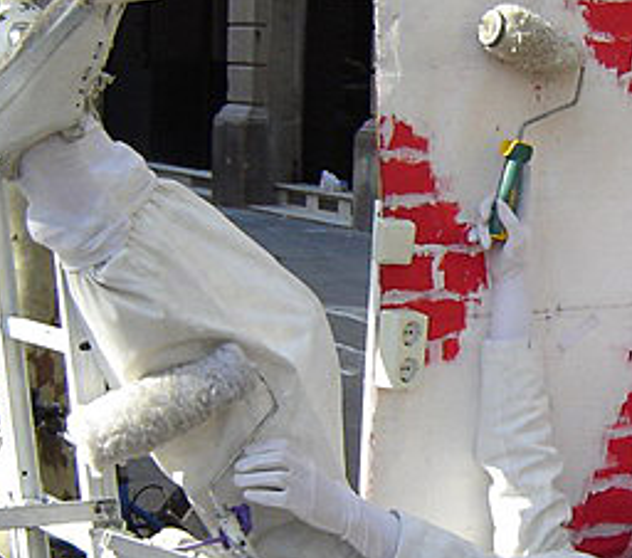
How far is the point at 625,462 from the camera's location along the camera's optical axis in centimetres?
417

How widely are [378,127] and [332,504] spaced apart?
911 mm

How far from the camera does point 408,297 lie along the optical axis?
3851 mm

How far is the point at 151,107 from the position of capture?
24718mm

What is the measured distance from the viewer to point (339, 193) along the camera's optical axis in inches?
799

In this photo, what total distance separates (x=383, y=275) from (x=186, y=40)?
2032cm

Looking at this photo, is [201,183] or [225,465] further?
[201,183]

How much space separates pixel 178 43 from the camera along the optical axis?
945 inches

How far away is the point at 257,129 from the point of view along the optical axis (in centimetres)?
2176

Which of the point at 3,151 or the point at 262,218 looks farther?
the point at 262,218

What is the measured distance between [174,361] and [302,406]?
234 millimetres

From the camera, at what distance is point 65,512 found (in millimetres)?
3066

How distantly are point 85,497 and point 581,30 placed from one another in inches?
60.5

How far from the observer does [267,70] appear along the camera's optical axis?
70.9ft

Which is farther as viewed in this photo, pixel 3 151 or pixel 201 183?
pixel 201 183

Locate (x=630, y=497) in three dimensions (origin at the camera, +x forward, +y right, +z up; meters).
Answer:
(4.18, 0.68, -0.47)

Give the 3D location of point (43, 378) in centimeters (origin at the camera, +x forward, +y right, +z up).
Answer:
(444, -61, -22)

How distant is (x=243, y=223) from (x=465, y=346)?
16.4m

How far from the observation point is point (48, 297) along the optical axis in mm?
4436

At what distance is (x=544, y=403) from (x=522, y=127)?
0.56 m

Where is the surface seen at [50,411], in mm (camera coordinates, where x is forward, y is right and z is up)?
(4297, -571, -287)
